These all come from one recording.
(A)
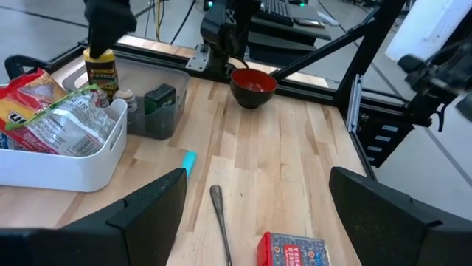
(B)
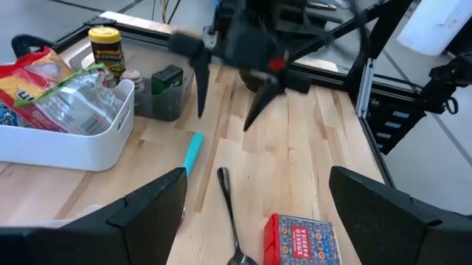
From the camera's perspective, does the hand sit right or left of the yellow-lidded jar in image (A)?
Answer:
right
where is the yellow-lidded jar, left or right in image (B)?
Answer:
left
